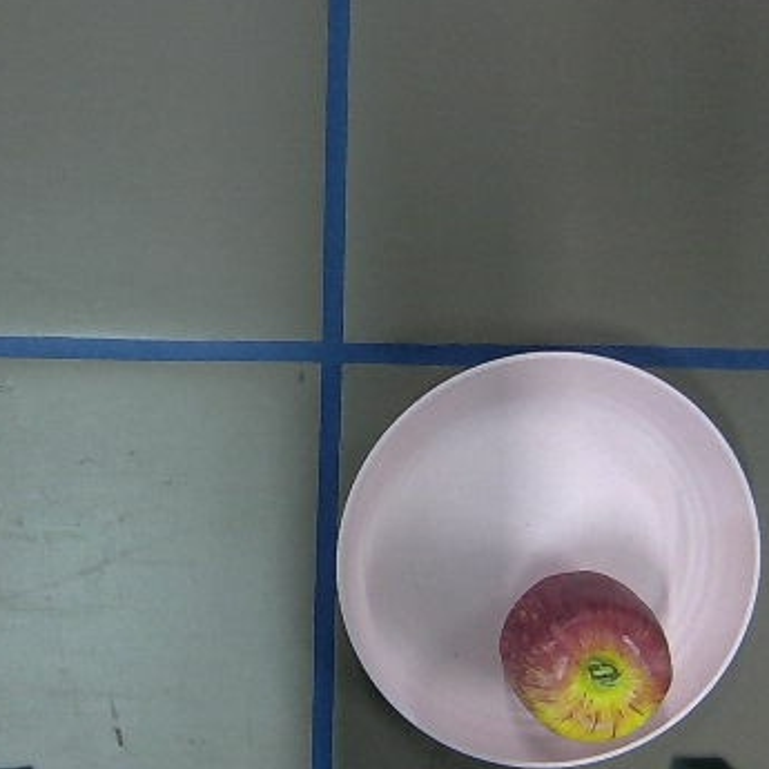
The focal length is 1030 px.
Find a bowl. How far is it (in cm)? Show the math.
Position in the image: (542, 464)
Edges: (337, 560), (758, 560)
Apparent size = 758 - 337 = 421 px
Real size: about 19.8 cm
Depth = focal length * real size / apparent size = 1030 * 19.8 / 421 = 48.4 cm
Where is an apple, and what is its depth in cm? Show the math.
Position in the image: (587, 669)
Edges: (530, 713), (640, 602)
Apparent size = sqrt((640 - 530)^2 + (713 - 602)^2) = 156 px
Real size: about 6.8 cm
Depth = focal length * real size / apparent size = 1030 * 6.8 / 156 = 44.9 cm
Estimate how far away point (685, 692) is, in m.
0.493
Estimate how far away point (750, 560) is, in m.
0.485
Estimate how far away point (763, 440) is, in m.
0.506
